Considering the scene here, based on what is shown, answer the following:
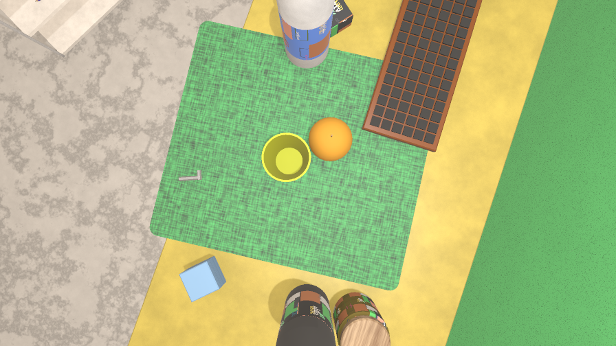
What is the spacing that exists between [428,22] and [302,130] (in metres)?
0.283

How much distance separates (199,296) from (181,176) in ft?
0.657

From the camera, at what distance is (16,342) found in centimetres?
150.6

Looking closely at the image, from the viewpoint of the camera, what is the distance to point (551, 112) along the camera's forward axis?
871 millimetres

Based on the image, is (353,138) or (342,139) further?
(353,138)

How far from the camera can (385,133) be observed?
600 millimetres

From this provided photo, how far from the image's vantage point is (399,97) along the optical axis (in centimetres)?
59.9

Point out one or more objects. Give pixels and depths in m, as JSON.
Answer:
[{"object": "hex key", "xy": [192, 177], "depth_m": 0.606}, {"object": "cube", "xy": [203, 279], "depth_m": 0.559}, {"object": "keyboard", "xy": [421, 71], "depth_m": 0.604}, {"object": "cup", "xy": [286, 157], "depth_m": 0.609}]

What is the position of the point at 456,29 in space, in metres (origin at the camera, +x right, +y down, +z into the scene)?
(0.255, -0.247, 0.607)

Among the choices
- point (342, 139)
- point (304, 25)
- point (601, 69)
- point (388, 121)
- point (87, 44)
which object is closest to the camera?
point (304, 25)

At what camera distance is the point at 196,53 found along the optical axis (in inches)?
24.50

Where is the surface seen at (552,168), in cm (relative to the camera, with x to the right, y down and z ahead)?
(54.9, -1.0, 79.6)

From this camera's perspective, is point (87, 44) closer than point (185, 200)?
No

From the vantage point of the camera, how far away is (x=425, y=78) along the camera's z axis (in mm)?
600

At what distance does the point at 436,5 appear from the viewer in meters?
0.606

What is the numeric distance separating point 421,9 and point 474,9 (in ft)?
0.301

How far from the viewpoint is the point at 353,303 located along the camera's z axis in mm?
542

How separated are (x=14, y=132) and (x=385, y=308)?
68.80 inches
